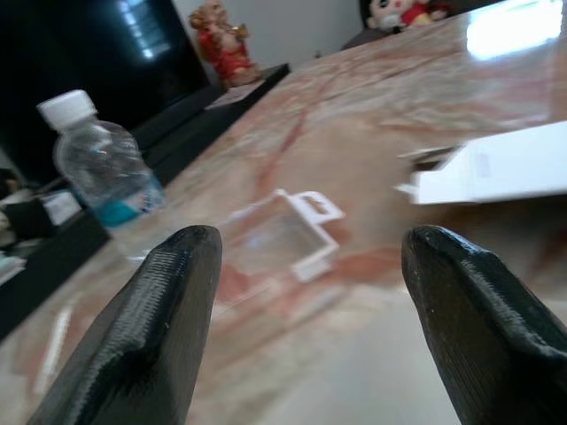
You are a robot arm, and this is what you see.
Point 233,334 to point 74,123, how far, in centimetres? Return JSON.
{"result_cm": 17.6}

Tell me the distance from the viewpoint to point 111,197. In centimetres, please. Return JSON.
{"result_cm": 25.5}

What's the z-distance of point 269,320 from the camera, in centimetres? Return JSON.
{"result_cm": 19.7}

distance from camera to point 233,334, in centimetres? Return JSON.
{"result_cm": 19.8}

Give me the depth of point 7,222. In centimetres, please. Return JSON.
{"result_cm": 90.6}

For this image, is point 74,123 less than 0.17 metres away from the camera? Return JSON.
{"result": false}

